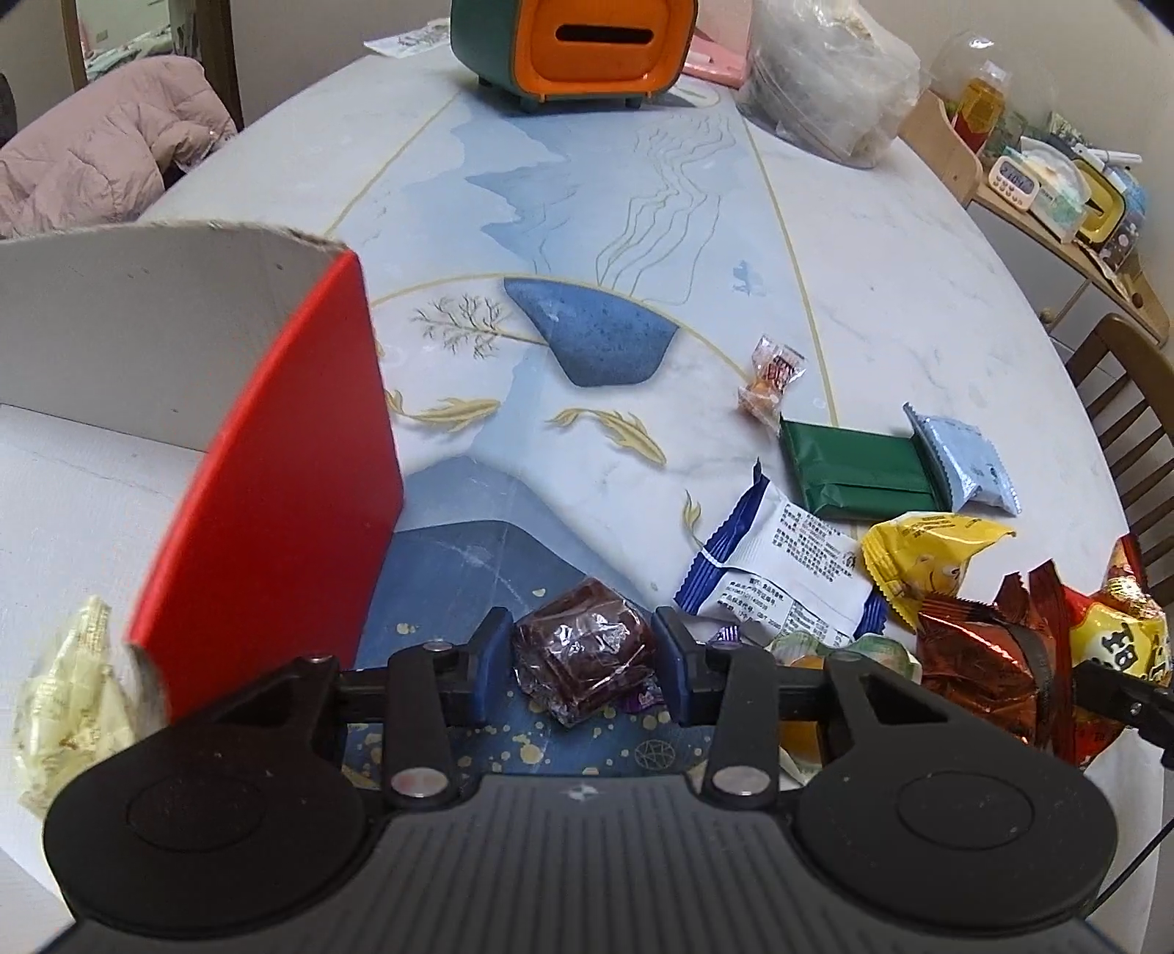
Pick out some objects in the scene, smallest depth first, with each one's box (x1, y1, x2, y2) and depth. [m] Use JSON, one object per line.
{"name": "shiny brown snack packet", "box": [916, 580, 1054, 747], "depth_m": 0.145}
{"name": "yellow candy wrapper", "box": [861, 513, 1015, 629], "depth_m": 0.182}
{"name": "white blue snack packet", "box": [674, 465, 873, 648], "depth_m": 0.183}
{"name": "green packet", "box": [780, 420, 949, 522], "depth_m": 0.223}
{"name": "white blue snack packet", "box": [904, 404, 1021, 516], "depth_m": 0.227}
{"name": "orange green toaster", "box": [451, 0, 697, 108], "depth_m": 0.344}
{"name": "clear plastic bag", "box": [737, 0, 928, 167], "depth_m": 0.398}
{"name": "wooden chair", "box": [899, 90, 983, 207], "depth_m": 0.571}
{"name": "clear plastic bag", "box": [174, 130, 236, 175], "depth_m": 0.619}

